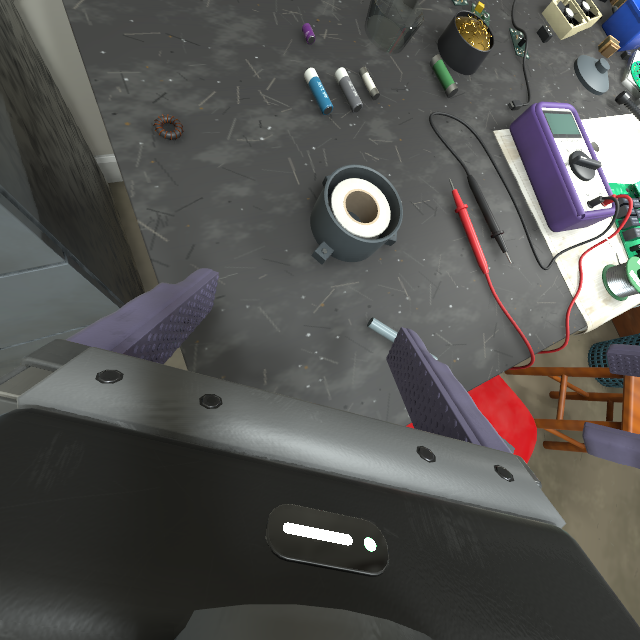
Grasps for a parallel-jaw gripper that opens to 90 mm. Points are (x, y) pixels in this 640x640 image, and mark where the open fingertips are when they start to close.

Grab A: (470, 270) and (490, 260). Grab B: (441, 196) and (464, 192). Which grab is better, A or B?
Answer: A

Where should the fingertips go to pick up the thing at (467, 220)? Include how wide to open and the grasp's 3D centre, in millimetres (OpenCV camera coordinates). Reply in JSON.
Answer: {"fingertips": [[463, 261], [488, 252]], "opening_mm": 44, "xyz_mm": [189, -76, 372]}

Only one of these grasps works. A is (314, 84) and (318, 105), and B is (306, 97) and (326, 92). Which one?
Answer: B

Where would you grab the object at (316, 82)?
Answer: [[303, 97], [328, 92]]

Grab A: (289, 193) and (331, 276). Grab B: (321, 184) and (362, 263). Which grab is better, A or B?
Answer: B

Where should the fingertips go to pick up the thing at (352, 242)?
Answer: [[315, 191], [385, 248]]

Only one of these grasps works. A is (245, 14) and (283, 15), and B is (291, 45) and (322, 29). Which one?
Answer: B

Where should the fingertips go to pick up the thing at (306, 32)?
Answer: [[294, 35], [319, 35]]

